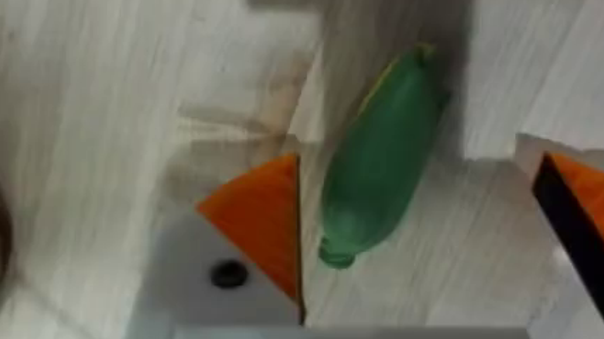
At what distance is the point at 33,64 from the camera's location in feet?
0.675

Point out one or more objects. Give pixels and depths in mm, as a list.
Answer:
- vegetable (383, 156): 183 mm

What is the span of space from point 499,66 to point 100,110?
16.4cm

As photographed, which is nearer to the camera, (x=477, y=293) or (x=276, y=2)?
(x=276, y=2)

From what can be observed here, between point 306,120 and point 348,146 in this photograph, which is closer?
point 348,146

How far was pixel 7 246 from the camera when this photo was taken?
0.755ft

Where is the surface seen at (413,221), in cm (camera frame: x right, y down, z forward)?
(4.9, 2.3, 22.7)

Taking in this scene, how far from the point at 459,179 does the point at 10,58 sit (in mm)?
193

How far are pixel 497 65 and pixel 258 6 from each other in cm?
9.9

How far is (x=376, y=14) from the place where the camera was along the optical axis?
0.200m

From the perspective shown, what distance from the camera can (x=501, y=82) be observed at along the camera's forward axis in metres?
0.209

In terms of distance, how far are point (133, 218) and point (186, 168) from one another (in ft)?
0.112

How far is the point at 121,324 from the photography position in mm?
243

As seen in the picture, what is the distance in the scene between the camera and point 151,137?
8.47 inches

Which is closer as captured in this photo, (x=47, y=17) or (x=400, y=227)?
(x=47, y=17)

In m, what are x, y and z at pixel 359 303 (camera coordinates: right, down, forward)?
(0.027, 0.062, 0.240)

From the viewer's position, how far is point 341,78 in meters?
0.208

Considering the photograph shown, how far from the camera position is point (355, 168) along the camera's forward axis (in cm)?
18.7
